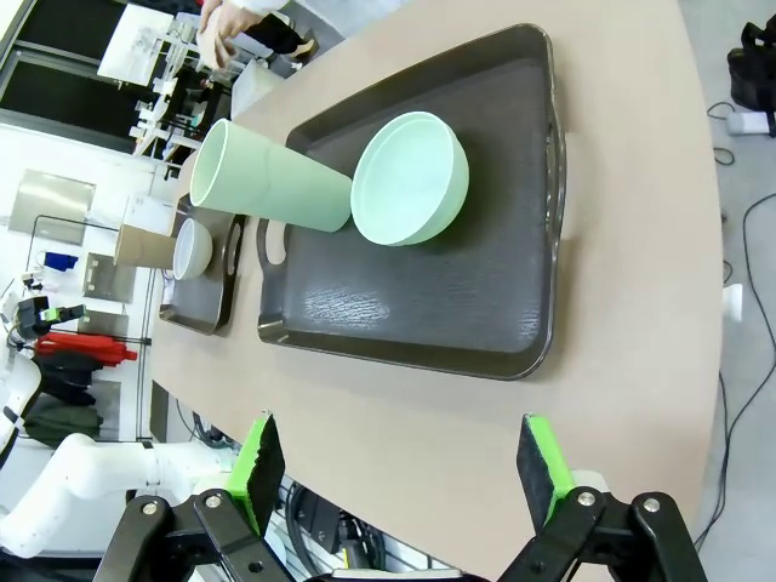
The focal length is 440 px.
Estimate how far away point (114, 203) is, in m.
3.694
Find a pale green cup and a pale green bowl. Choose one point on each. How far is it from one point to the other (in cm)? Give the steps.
Pale green cup: at (268, 181), depth ≈ 38.7 cm
Pale green bowl: at (411, 178), depth ≈ 40.1 cm
Difference across the image ≈ 13.2 cm
Depth difference = 40.1 − 38.7 = 1.4 cm
Straight-line distance = √(difference across the image² + depth difference²) = √(13.2² + 1.4²) = 13.3 cm
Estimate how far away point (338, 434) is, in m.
0.444
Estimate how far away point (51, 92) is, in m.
3.078
